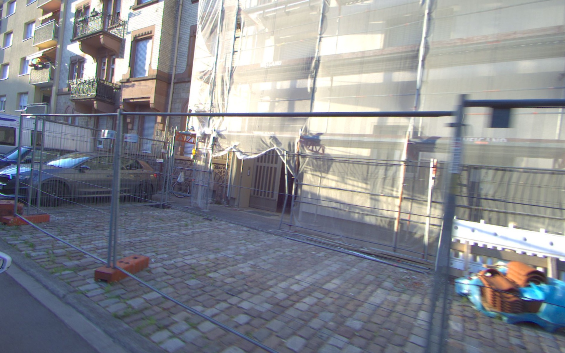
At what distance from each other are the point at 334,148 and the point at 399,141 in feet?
9.09

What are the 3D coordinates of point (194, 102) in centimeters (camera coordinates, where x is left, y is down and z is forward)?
(312, -278, 1019)

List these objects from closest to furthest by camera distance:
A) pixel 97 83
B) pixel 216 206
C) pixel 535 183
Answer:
pixel 535 183
pixel 216 206
pixel 97 83

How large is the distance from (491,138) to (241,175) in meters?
7.68

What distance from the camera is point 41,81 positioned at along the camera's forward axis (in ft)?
66.6

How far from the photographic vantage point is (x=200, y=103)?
998cm

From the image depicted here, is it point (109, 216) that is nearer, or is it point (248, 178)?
point (109, 216)

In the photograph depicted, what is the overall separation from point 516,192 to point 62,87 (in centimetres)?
2494

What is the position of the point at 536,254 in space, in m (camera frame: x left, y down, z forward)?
(-4.08, 1.08, 4.68)

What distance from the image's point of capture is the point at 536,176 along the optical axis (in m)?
6.24

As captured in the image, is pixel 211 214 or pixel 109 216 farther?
pixel 211 214

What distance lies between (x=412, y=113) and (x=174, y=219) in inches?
267

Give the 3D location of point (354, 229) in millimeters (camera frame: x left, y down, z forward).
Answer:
(-2053, 1272, 8465)

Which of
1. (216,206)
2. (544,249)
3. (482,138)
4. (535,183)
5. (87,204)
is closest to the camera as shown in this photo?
(544,249)

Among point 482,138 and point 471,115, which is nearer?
point 471,115

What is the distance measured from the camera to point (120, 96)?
47.1 ft

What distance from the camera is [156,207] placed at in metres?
8.90

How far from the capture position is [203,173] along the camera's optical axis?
30.4ft

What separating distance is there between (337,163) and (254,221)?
9.78ft

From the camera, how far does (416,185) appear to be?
753 cm

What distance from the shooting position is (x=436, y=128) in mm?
7337

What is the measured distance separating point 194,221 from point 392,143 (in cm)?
521

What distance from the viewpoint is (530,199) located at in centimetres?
631
